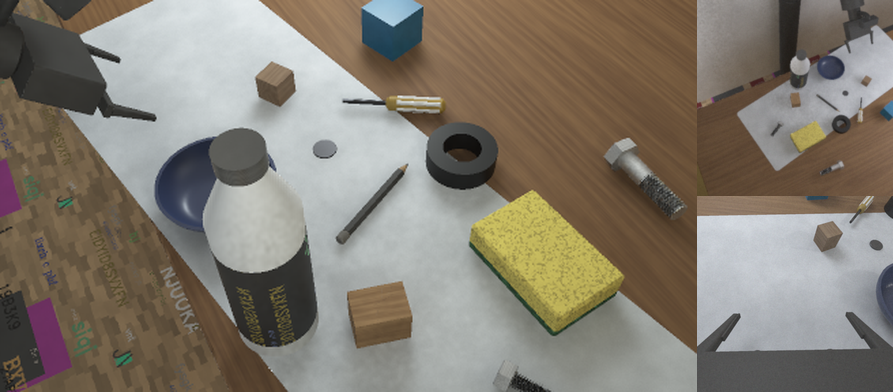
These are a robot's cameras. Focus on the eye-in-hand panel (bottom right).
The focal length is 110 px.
What's the camera's distance to the block seen at 827,236, in inches? Reply in plain English.

That's 5.7 in.

What's the distance from my viewpoint to the screwdriver seen at 863,207, in inches? Reply in plain English.

Looks like 7.7 in.

Is the coin seen at 876,245 or is pixel 764,306 the farther one from the camera? Reply in plain English.

Looks like the coin seen at 876,245.

